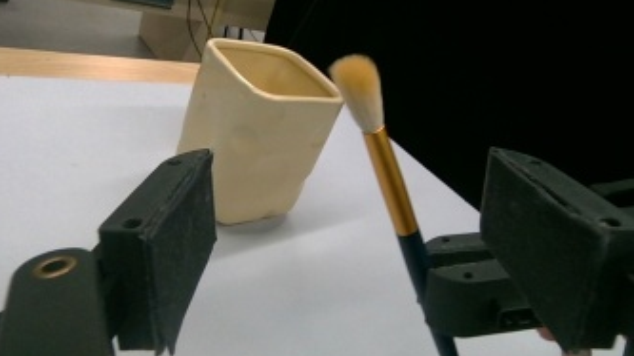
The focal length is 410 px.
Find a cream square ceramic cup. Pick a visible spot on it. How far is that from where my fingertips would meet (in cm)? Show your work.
Where the fingertips would meet: at (342, 179), depth ≈ 11.4 cm
Cream square ceramic cup: at (265, 101), depth ≈ 23.6 cm
Forward = object depth - fingertip depth = 23.6 - 11.4 = 12.2 cm
Right of the fingertips ≈ -3.3 cm
Down from the fingertips ≈ -3.6 cm
Straight-line distance = √(forward² + right² + down²) = √(12.2² + (-3.3)² + (-3.6)²) = 13.1 cm
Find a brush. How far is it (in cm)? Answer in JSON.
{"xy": [353, 71], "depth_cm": 10.7}
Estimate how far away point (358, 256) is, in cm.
32.0
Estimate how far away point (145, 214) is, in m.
0.073
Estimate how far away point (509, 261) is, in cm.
9.4
